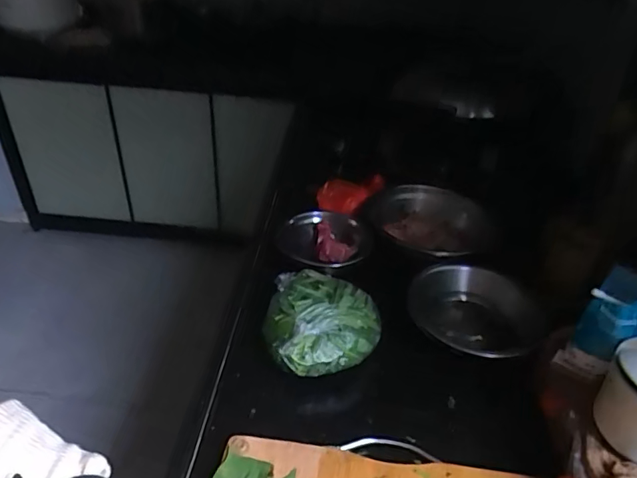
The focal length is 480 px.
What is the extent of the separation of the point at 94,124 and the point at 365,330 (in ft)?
5.394

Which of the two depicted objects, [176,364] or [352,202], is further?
[176,364]

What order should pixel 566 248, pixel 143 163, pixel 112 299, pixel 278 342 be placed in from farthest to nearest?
1. pixel 112 299
2. pixel 143 163
3. pixel 566 248
4. pixel 278 342

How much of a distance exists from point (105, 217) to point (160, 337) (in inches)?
21.99

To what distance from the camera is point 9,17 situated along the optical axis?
1673 mm

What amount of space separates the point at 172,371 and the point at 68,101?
3.743ft

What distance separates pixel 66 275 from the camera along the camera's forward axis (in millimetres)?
2113

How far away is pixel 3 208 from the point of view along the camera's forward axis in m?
2.062

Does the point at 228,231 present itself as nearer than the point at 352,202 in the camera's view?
No

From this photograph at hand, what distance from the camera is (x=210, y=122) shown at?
1744 mm

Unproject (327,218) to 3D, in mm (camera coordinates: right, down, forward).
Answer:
(16, -34, 804)

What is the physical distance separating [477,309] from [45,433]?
1.812 ft

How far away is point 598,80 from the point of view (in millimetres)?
899

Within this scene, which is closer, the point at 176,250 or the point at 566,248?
the point at 566,248

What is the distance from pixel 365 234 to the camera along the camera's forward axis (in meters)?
0.788

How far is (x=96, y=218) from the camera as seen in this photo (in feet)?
6.692

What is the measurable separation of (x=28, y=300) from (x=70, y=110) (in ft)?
2.856

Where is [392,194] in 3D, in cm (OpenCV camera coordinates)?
(13.4, -8.1, 86.5)

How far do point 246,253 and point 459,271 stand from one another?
1.314 m

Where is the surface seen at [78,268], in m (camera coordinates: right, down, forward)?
(-1.052, 0.130, 2.108)

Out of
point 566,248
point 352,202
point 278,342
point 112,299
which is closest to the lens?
point 278,342

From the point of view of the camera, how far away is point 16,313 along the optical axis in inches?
82.06

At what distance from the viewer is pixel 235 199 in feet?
6.015
